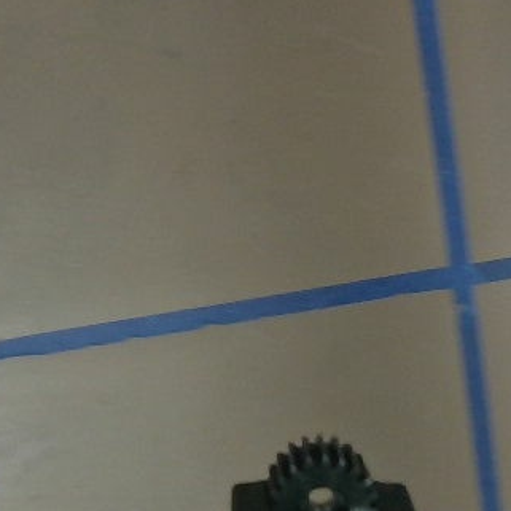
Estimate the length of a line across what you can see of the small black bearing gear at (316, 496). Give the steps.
Physical size ≈ 2.1 cm
Opposite edges: (271, 502), (374, 490)
Size in pixels = √((374 - 271)² + (502 - 490)²) = 104 px
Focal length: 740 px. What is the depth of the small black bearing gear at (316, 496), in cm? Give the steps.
Distance = focal length · physical size / size in pixels = 740 · 2.1 / 104 = 14.9 cm
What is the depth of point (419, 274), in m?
0.334
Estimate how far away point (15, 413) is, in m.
0.339
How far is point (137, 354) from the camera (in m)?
0.336
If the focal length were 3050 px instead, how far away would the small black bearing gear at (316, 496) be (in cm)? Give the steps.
Distance = focal length · physical size / size in pixels = 3050 · 2.1 / 104 = 61.6 cm
